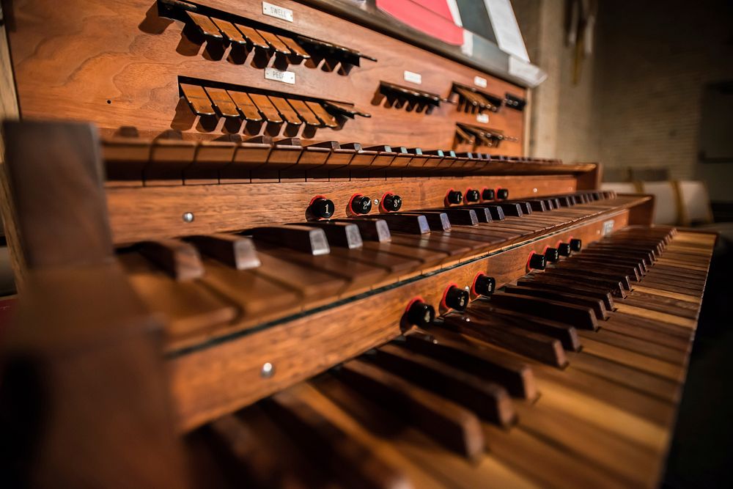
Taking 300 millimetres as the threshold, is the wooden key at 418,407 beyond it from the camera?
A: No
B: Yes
A
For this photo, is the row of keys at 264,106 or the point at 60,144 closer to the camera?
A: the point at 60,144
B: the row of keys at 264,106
A
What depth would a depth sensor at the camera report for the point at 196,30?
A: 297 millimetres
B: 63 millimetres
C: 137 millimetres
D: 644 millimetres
A
